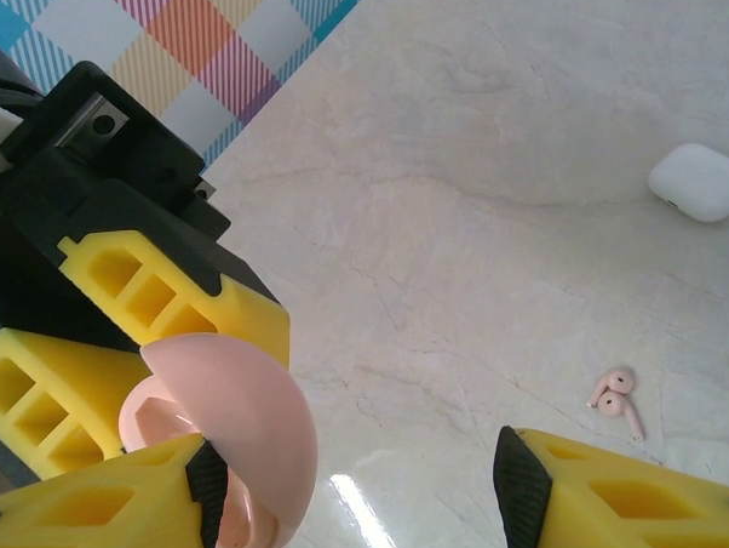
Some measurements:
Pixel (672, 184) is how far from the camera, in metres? Around 0.340 metres.
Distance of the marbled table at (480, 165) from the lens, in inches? Roughly 17.7 inches from the viewpoint.
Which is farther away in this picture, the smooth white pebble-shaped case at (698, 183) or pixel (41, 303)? The smooth white pebble-shaped case at (698, 183) is more distant.
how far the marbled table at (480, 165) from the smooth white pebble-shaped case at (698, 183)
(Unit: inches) That's roughly 6.9 inches.
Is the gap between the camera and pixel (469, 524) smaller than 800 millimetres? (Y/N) Y
